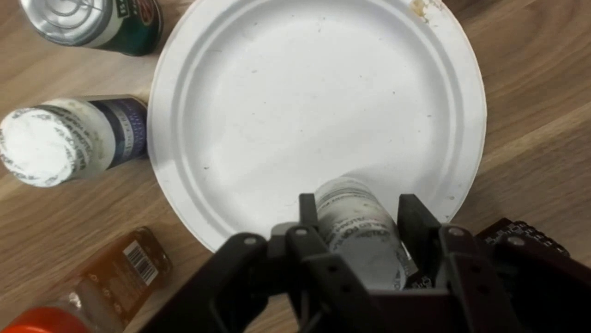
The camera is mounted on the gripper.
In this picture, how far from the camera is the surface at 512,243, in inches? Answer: Depth: 4.6 in.
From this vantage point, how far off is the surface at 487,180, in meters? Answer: The depth is 0.243 m.
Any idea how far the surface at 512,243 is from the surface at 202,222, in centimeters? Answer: Close to 18.8 cm.
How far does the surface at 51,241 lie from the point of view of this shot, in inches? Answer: Looks like 10.5 in.
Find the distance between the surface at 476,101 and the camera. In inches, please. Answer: Around 8.4 in.
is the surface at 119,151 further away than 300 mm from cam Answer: no
